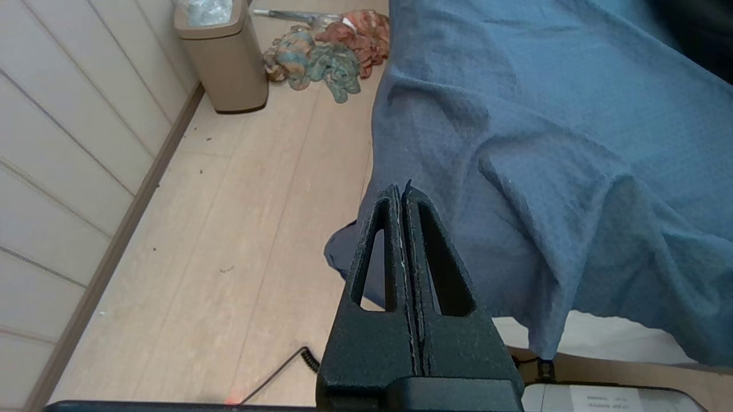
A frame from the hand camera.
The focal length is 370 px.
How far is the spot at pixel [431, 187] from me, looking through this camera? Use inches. 14.1
